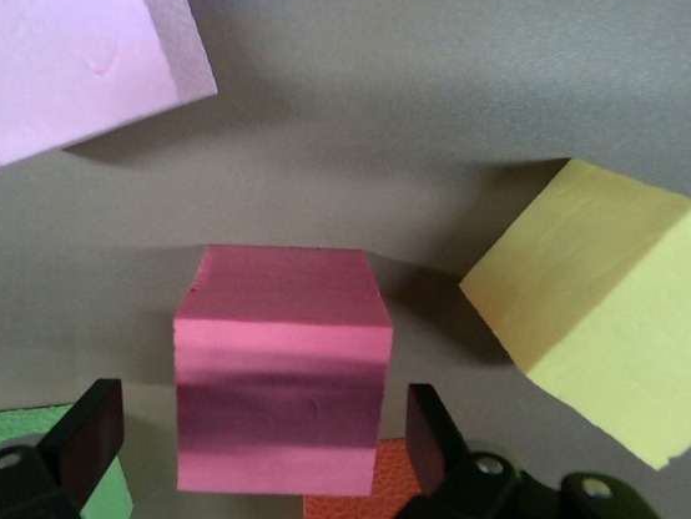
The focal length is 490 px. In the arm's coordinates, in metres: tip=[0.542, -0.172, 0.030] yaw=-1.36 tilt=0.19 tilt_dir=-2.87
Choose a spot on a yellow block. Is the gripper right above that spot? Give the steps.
Yellow block: pixel (581, 288)
Spot straight below the gripper: (265, 407)
Gap right in the picture ≈ 0.094 m
Gap up in the picture ≈ 0.047 m
Picture right, in the arm's axes = (cos(yaw), sin(yaw)) = (cos(-1.36), sin(-1.36)) = (0.209, -0.978)
Picture up, in the arm's axes = (-sin(yaw), cos(yaw)) = (0.978, 0.209)
Move = gap right × picture right + gap up × picture up = 0.094 × (0.209, -0.978) + 0.047 × (0.978, 0.209) = (0.066, -0.082) m
New position = tip + move = (0.542, -0.172) + (0.066, -0.082) = (0.608, -0.254) m
Length of the move = √(0.066² + (-0.082)²) = 0.105 m
Lined up (within 0.02 m)? 0.105 ≥ 0.02, so no
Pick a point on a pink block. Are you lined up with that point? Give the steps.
Pink block: pixel (285, 328)
Spot straight below the gripper: (265, 407)
Gap right in the picture ≈ 0.008 m
Gap up in the picture ≈ 0.042 m
Picture right, in the arm's axes = (cos(yaw), sin(yaw)) = (cos(-1.36), sin(-1.36)) = (0.209, -0.978)
Picture up, in the arm's axes = (-sin(yaw), cos(yaw)) = (0.978, 0.209)
Move = gap right × picture right + gap up × picture up = 0.008 × (0.209, -0.978) + 0.042 × (0.978, 0.209) = (0.043, 0.001) m
New position = tip + move = (0.542, -0.172) + (0.043, 0.001) = (0.585, -0.171) m
Length of the move = √(0.043² + 0.001²) = 0.043 m
Lined up (within 0.02 m)? 0.043 ≥ 0.02, so no
